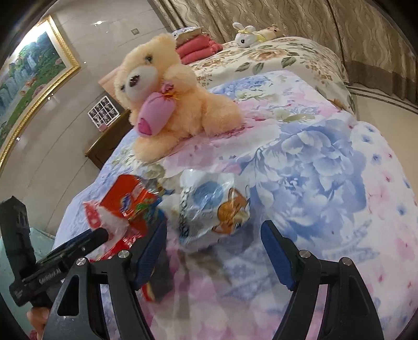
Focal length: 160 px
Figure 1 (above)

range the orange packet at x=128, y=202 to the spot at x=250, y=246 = 138 mm.
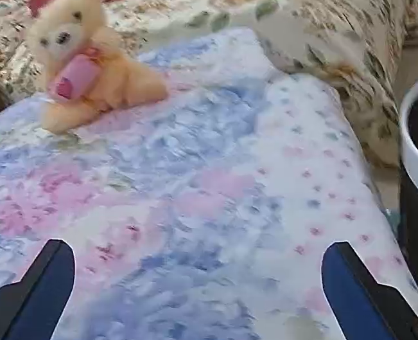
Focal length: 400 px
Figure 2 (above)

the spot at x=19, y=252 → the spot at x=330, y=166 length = 312 mm.
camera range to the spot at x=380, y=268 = 231 mm.
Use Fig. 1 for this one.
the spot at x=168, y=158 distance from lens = 251 mm.
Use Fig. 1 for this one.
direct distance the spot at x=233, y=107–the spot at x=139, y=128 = 144 mm.
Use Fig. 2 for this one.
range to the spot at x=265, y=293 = 250 mm.
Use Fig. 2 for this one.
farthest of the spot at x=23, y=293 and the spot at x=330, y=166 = The spot at x=330, y=166.
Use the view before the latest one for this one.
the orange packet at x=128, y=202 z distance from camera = 165 mm.
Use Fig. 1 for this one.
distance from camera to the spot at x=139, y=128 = 219 mm.
